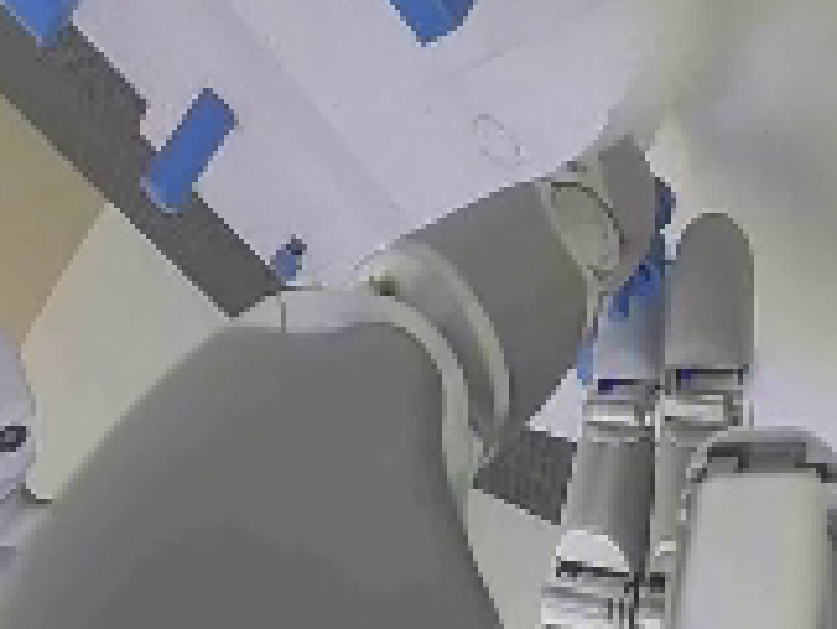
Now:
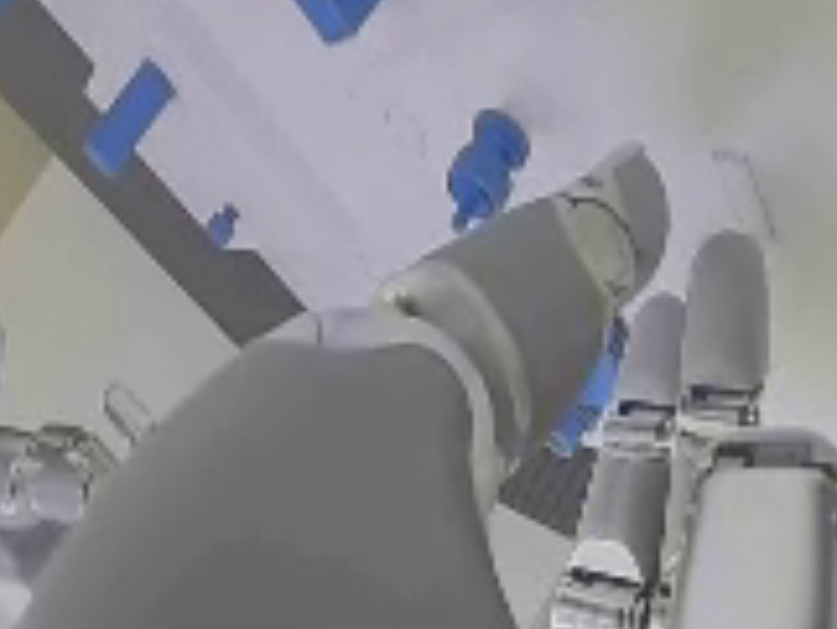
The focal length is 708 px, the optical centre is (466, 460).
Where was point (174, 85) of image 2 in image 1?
[235, 113]
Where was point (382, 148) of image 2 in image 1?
[472, 163]
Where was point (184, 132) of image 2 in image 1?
[246, 164]
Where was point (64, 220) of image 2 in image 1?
[120, 268]
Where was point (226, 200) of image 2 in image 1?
[291, 233]
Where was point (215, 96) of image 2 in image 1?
[281, 121]
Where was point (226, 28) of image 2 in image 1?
[293, 44]
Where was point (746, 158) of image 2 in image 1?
out of view
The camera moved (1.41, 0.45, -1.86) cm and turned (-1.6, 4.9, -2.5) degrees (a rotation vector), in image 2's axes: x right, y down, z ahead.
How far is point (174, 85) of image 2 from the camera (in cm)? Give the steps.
Same point in image 1: (235, 113)
Lens distortion: too large to triangulate
Depth by eye ≈ 24.1 cm
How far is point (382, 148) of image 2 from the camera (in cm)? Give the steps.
Same point in image 1: (472, 163)
Lens distortion: too large to triangulate
Depth by eye ≈ 20.7 cm
